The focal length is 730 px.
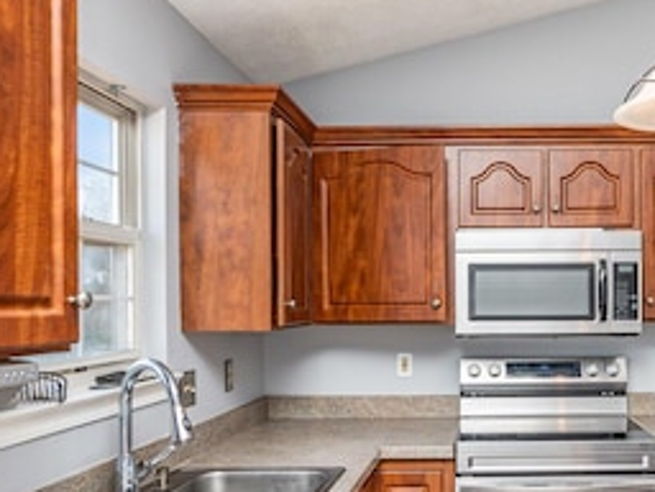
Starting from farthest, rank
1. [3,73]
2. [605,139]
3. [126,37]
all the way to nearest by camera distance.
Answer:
[605,139]
[126,37]
[3,73]

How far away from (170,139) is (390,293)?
939 millimetres

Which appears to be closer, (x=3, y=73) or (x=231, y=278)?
(x=3, y=73)

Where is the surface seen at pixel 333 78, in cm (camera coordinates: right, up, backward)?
(7, 71, -333)

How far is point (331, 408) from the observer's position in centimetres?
316

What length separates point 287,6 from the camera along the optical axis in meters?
2.60

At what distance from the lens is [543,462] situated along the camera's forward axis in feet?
7.72

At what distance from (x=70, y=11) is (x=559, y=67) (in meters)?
2.36

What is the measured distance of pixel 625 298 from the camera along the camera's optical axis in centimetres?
253

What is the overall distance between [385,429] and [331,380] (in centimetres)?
42

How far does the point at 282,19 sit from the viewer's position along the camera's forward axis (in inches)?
106

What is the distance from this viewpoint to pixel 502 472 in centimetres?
238

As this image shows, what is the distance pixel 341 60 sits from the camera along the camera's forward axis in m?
3.18

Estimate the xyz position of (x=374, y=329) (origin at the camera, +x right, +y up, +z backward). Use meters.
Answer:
(0.23, -0.37, -3.18)

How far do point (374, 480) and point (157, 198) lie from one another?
1133mm

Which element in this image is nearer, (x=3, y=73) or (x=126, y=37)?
(x=3, y=73)

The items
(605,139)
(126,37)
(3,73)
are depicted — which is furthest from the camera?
(605,139)

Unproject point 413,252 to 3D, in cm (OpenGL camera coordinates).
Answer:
(35, -3, -281)

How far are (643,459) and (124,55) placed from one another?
2.01 m

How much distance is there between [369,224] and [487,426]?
0.91 meters

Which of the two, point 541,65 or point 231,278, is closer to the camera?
point 231,278

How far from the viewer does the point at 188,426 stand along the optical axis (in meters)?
1.76

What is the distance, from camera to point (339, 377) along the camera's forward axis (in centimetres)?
319
